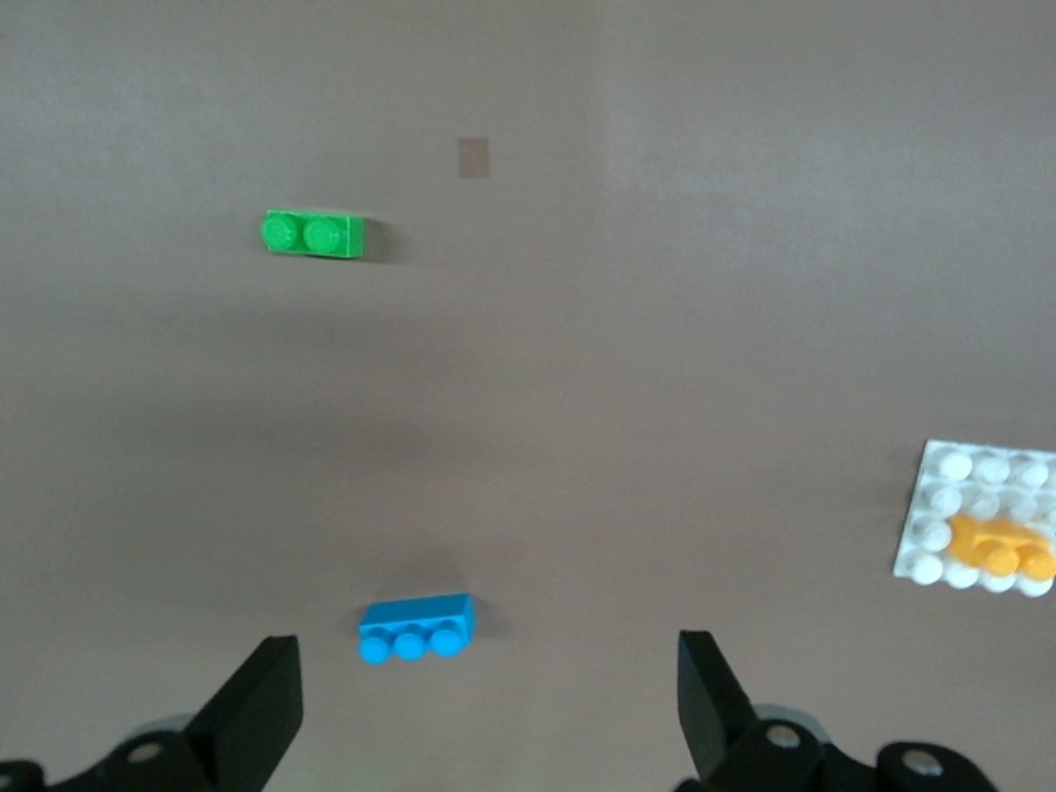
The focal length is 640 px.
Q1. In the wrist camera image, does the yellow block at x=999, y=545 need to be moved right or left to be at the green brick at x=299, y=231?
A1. left

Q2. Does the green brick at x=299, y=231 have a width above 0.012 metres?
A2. yes

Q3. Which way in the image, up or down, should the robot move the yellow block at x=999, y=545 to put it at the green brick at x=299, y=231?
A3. up

